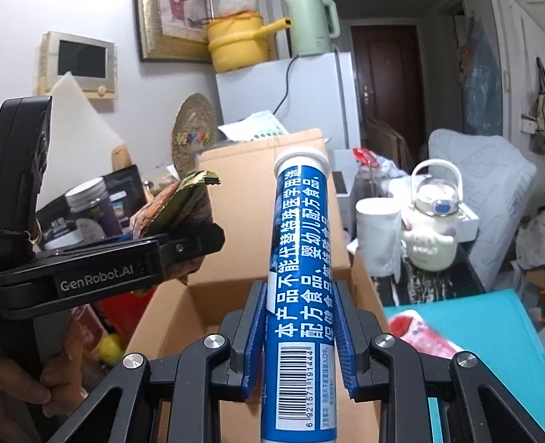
Relative to the camera, the white cup near (x=379, y=236) sits at a depth of 417 millimeters.
Along the optical axis, the red packet near (x=421, y=335) is offset behind the white cap near (x=301, y=159) by 155 millimeters.
The white kettle-shaped bottle near (x=432, y=223) is at a depth of 384 millimeters.
